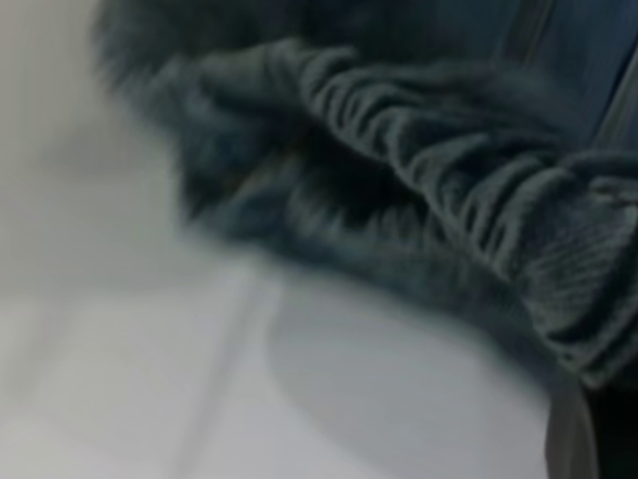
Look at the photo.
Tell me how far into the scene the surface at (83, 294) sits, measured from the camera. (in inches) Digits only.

11.1

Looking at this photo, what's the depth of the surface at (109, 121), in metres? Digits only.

0.272

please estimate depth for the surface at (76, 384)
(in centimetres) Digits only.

28.8

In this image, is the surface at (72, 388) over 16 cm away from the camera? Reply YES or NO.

YES.

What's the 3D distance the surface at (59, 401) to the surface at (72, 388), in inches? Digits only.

0.2

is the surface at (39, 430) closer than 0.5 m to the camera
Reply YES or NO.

YES.

